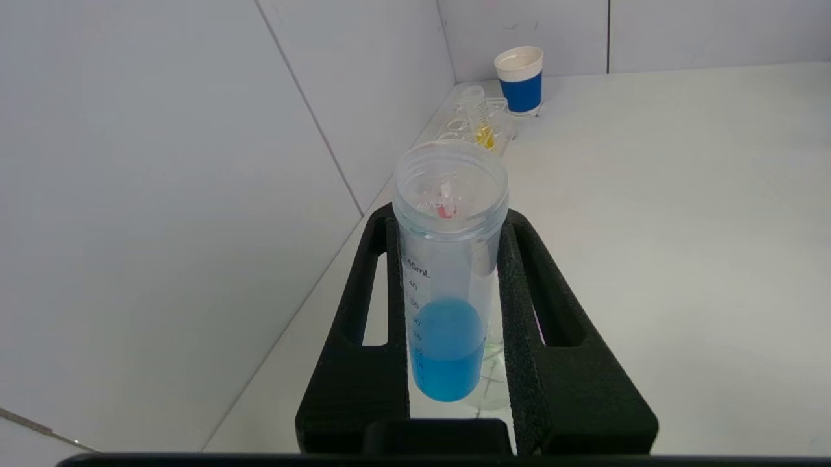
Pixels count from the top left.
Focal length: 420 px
Please work out how wide the paper cup at column 517, row 63 is.
[A] 0.115 m
[B] 0.066 m
B
Estimate depth: the paper cup at column 517, row 63.
[A] 0.685 m
[B] 0.347 m
A
